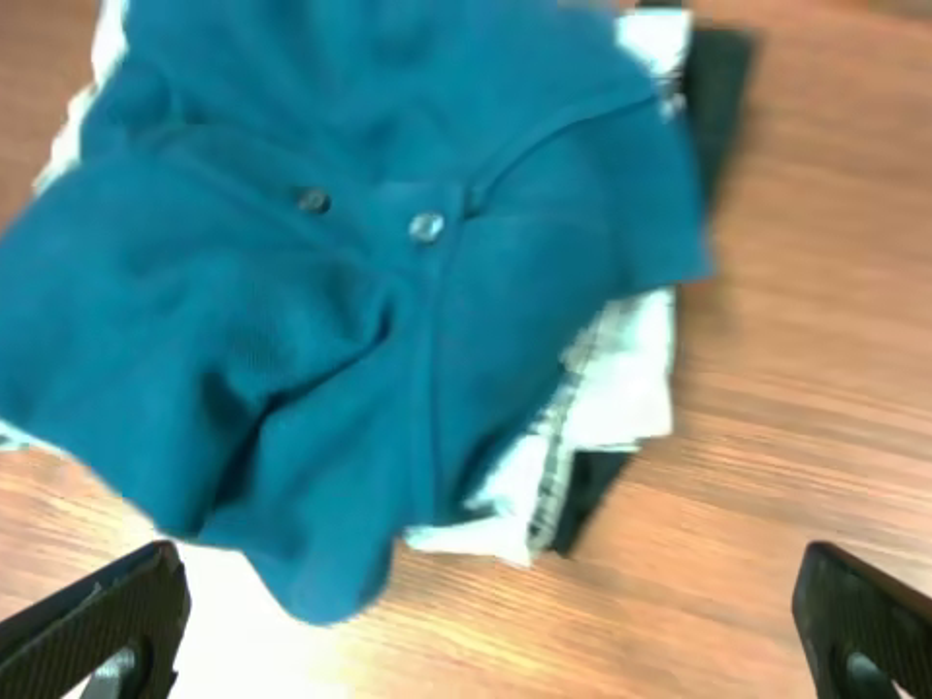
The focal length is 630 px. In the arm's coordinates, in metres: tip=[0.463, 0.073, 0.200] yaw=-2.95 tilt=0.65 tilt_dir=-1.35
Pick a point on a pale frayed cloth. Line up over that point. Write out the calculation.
Pale frayed cloth: pixel (622, 379)
Where the gripper would land: (500, 516)
Offset right in the picture ≈ 0.048 m
Offset up in the picture ≈ 0.052 m
Picture right, in the arm's axes = (cos(yaw), sin(yaw)) = (cos(-2.95), sin(-2.95)) = (-0.982, -0.190)
Picture up, in the arm's axes = (-sin(yaw), cos(yaw)) = (0.190, -0.982)
Move = offset right × picture right + offset up × picture up = 0.048 × (-0.982, -0.190) + 0.052 × (0.190, -0.982) = (-0.037, -0.060) m
Goal = tip + move = (0.463, 0.073) + (-0.037, -0.060) = (0.426, 0.013) m
Distance to move = √((-0.037)² + (-0.060)²) = 0.070 m
Lined up before moving (within 0.02 m)? 0.070 ≥ 0.02, so no
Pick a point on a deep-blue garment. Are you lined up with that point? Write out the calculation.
Deep-blue garment: pixel (321, 292)
Where the gripper would land: (500, 516)
Offset right in the picture ≈ -0.059 m
Offset up in the picture ≈ 0.074 m
Picture right, in the arm's axes = (cos(yaw), sin(yaw)) = (cos(-2.95), sin(-2.95)) = (-0.982, -0.190)
Picture up, in the arm's axes = (-sin(yaw), cos(yaw)) = (0.190, -0.982)
Move = offset right × picture right + offset up × picture up = -0.059 × (-0.982, -0.190) + 0.074 × (0.190, -0.982) = (0.072, -0.061) m
Goal = tip + move = (0.463, 0.073) + (0.072, -0.061) = (0.535, 0.012) m
Distance to move = √(0.072² + (-0.061)²) = 0.094 m
Lined up (within 0.02 m)? 0.094 ≥ 0.02, so no
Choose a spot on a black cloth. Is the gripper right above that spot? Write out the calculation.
Black cloth: pixel (717, 78)
Where the gripper would land: (500, 516)
Offset right in the picture ≈ 0.096 m
Offset up in the picture ≈ 0.189 m
Picture right, in the arm's axes = (cos(yaw), sin(yaw)) = (cos(-2.95), sin(-2.95)) = (-0.982, -0.190)
Picture up, in the arm's axes = (-sin(yaw), cos(yaw)) = (0.190, -0.982)
Move = offset right × picture right + offset up × picture up = 0.096 × (-0.982, -0.190) + 0.189 × (0.190, -0.982) = (-0.058, -0.204) m
Goal = tip + move = (0.463, 0.073) + (-0.058, -0.204) = (0.405, -0.131) m
Distance to move = √((-0.058)² + (-0.204)²) = 0.212 m
Lined up (within 0.02 m)? 0.212 ≥ 0.02, so no
